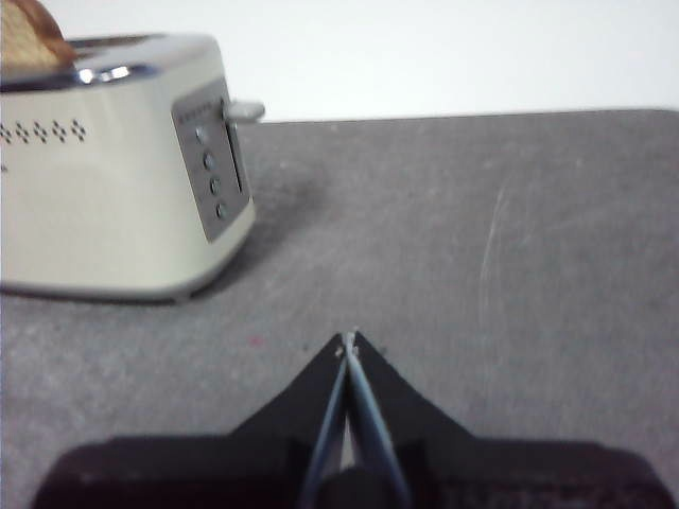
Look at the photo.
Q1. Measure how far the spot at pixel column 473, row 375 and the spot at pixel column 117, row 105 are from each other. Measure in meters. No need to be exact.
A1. 0.27 meters

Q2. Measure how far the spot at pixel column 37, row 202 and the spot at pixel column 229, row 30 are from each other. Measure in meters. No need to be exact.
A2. 0.51 meters

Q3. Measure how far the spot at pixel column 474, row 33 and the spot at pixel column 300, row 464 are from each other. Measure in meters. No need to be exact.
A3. 0.73 meters

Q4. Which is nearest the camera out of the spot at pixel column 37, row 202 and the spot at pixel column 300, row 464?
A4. the spot at pixel column 300, row 464

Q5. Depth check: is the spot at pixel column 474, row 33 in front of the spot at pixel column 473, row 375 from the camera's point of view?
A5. no

